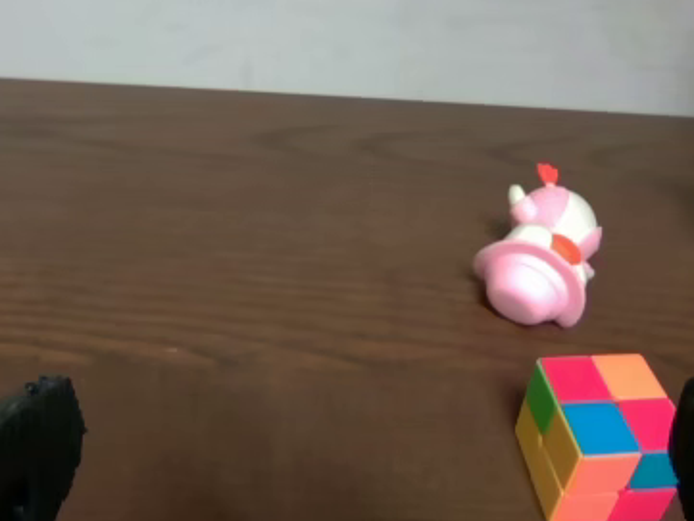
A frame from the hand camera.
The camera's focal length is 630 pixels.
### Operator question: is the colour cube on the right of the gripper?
Yes.

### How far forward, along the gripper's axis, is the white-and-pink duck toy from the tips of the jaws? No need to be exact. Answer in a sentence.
The gripper's remaining advance to be level with the white-and-pink duck toy is 9 inches.

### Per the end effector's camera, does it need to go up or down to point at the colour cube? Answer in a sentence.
To line up on the colour cube, the camera view shows the gripper should go down.

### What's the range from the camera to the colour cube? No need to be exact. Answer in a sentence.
The colour cube lies at roughly 10 inches from the camera.

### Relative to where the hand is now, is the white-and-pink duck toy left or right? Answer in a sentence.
Relative to the gripper, the white-and-pink duck toy is on the right.

